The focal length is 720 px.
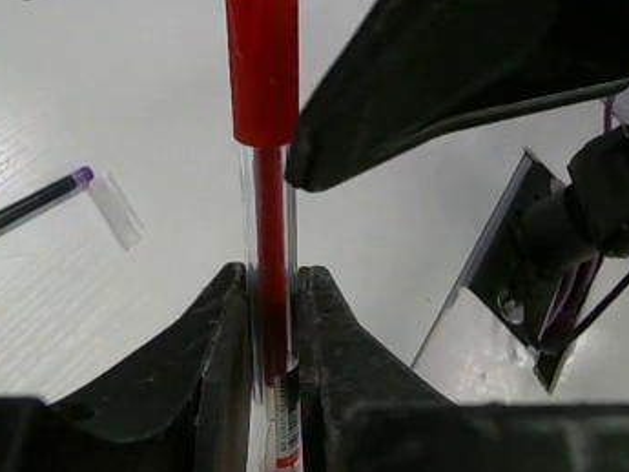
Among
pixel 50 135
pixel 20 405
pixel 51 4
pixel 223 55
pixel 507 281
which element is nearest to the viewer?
pixel 20 405

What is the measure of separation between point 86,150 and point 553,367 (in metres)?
0.396

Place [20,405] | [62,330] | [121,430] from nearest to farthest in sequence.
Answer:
[20,405], [121,430], [62,330]

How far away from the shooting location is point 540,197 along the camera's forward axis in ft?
2.181

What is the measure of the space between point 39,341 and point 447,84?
30.9 centimetres

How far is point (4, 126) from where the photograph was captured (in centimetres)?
39.4

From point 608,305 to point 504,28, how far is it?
0.587 m

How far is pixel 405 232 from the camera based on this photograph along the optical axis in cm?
54.9

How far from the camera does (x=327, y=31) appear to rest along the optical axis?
0.596 metres

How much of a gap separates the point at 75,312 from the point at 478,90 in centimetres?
31.0

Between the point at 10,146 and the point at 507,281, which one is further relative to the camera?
the point at 507,281

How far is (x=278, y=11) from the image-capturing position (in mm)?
95

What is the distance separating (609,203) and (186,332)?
48.8cm

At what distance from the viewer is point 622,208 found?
520mm

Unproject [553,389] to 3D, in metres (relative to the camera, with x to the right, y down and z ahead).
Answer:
(0.188, 0.120, 0.569)

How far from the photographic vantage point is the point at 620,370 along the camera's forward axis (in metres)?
0.630

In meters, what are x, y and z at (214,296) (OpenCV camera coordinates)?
(-0.017, 0.010, 0.122)

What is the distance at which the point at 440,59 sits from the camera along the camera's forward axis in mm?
97

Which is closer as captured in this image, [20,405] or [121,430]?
[20,405]

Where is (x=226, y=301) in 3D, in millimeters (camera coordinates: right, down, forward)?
(-14, 11, 119)

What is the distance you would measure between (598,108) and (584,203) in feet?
1.049

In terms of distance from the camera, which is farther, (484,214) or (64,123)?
(484,214)

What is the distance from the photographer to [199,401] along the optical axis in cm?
8.3
